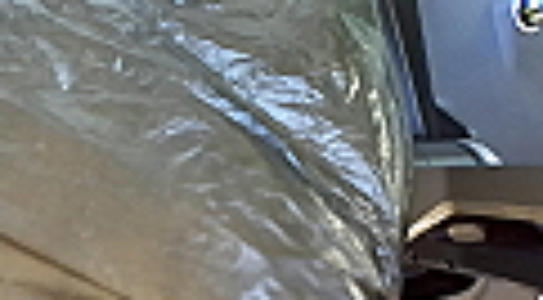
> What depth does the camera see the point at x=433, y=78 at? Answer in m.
approx. 0.532 m
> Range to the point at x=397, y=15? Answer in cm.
approx. 56.7 cm
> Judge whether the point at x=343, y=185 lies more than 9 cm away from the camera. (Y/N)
Y
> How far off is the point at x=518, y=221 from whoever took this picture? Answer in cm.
approx. 26.8 cm
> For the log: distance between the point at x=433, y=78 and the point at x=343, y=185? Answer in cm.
approx. 44.8 cm
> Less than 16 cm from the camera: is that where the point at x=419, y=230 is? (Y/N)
N
